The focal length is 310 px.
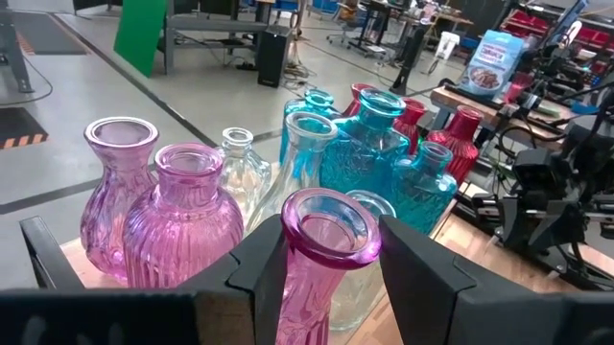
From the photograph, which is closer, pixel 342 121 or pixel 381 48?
pixel 342 121

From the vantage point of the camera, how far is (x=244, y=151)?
269 mm

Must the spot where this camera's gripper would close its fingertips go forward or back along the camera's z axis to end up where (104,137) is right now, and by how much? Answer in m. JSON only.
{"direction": "forward", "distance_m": 0.059}

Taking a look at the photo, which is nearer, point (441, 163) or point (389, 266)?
point (389, 266)

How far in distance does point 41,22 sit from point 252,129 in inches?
121.38

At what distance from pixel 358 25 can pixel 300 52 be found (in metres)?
1.53

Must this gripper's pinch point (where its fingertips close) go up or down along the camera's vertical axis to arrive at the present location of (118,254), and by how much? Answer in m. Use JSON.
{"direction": "down", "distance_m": 0.029}

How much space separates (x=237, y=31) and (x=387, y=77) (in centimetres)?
242.7

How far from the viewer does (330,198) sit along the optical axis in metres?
0.11

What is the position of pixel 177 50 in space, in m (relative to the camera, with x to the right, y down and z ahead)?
(-1.591, -1.516, 3.745)

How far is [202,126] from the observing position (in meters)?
2.41

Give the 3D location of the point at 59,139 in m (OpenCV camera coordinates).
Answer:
(-1.536, -0.220, 1.894)

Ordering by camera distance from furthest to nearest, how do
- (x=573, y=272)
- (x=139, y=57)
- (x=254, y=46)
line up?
1. (x=254, y=46)
2. (x=139, y=57)
3. (x=573, y=272)

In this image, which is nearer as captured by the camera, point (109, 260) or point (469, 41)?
point (109, 260)

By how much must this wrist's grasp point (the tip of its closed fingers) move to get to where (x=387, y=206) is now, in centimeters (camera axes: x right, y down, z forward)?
(4.1, 0.2, 9.6)

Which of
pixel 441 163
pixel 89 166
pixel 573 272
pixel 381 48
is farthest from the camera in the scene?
pixel 381 48

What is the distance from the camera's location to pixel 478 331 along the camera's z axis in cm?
5.4

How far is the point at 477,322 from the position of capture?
5.4 cm

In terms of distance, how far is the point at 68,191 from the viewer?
157.2cm

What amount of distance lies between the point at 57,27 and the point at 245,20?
7.131 feet

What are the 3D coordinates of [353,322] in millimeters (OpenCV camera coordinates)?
(34, 113, 236)

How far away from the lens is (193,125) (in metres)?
2.41

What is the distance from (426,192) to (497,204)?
10.63 inches

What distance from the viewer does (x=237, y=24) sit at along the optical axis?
3206 mm

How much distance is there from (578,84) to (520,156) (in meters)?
2.26

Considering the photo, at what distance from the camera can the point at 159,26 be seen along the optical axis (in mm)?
2798

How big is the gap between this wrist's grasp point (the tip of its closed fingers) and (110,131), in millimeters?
141
